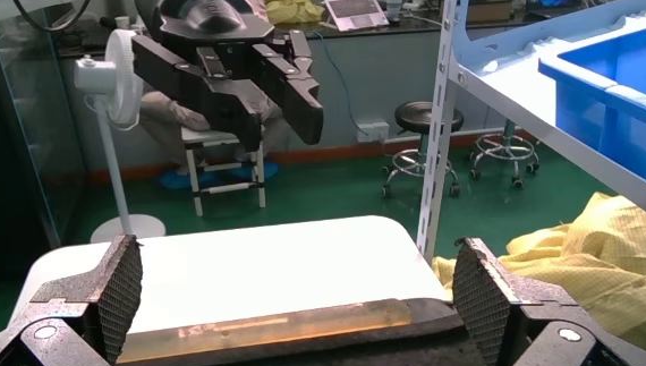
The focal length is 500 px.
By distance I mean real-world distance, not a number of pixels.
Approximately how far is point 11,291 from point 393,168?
1.860 metres

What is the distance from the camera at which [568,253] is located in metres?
0.732

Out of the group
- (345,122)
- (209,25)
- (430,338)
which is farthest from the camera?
(345,122)

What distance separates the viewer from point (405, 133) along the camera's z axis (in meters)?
2.943

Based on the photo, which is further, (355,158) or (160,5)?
(355,158)

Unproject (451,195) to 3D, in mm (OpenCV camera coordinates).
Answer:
(629, 67, 2529)

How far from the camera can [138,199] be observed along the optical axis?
240.0 centimetres

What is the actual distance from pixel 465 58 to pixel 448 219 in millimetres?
1772

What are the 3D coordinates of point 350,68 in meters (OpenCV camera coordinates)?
(0.135, -0.588, 2.644)

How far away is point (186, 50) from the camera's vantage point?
1.053 ft

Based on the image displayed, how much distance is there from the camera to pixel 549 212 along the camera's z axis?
2.437 m

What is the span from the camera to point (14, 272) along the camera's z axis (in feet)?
5.783

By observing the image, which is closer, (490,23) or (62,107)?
(62,107)

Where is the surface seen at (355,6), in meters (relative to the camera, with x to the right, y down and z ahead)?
(0.157, -0.908, 2.659)

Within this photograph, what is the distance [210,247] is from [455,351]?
37.7 centimetres

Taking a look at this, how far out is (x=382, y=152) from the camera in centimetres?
297.5

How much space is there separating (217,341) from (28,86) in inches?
64.45

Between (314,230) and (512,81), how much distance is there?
1.169ft

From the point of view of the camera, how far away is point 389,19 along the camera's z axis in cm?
271.5

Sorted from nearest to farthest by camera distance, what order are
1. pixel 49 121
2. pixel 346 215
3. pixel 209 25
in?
pixel 209 25
pixel 49 121
pixel 346 215

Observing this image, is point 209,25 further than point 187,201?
No

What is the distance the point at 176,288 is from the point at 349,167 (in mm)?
2238

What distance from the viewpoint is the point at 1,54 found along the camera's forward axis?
1497 millimetres
